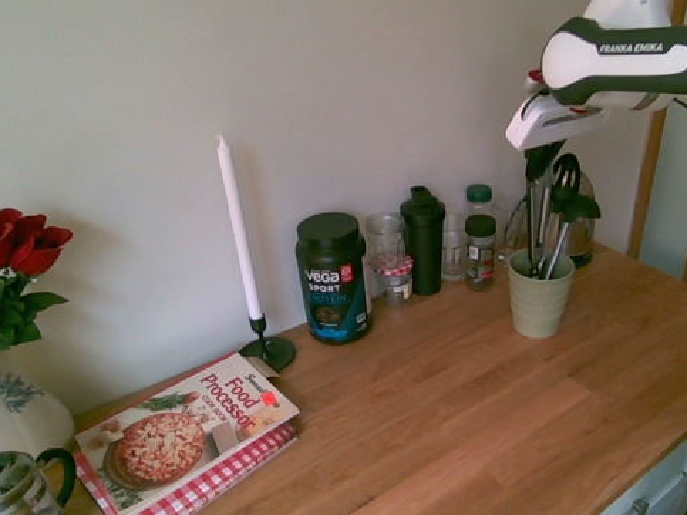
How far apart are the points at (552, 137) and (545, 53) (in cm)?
19.3
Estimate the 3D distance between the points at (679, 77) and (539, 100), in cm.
27.2
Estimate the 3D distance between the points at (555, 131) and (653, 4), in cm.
21.7
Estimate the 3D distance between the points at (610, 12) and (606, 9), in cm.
0.7
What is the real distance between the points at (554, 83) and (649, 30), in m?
0.131
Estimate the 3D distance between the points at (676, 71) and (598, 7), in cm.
23.3
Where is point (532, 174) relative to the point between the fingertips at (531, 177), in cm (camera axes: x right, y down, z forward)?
-0.1, -0.2, -1.9
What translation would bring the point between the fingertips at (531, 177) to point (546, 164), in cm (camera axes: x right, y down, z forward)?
2.1, -1.7, -2.8
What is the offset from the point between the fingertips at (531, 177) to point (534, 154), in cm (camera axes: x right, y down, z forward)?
-0.3, -3.0, -4.4
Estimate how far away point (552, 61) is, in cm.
66.2
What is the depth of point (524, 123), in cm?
80.3
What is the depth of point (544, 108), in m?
0.786
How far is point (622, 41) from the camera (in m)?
0.583
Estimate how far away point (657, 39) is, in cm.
54.7
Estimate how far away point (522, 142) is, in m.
0.821
